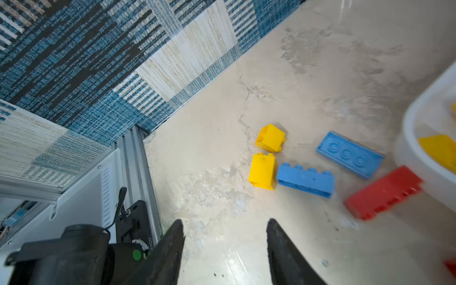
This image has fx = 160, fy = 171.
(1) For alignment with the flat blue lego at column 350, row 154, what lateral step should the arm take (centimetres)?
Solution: 16.1 centimetres to the right, approximately.
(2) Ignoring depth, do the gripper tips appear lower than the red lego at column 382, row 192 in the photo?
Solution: Yes.
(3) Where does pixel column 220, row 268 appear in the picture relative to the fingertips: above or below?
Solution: In the picture, pixel column 220, row 268 is below the fingertips.
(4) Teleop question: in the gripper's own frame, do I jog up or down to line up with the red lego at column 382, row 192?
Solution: For pointing at the red lego at column 382, row 192, the required vertical shift in the gripper frame is down.
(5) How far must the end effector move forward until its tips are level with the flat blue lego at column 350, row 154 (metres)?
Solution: Estimated 0.117 metres.
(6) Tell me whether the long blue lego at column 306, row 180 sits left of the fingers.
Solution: No.
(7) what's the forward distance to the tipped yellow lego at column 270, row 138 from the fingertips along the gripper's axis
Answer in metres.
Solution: Close to 0.161 metres.
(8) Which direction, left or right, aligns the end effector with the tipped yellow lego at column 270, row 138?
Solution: Confirmed: right.
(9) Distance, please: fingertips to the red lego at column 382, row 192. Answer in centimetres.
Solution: I'd put it at 17.5 centimetres.
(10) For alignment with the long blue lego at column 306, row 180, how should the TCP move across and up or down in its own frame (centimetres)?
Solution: Move the gripper 9.7 centimetres to the right and 3.9 centimetres down.
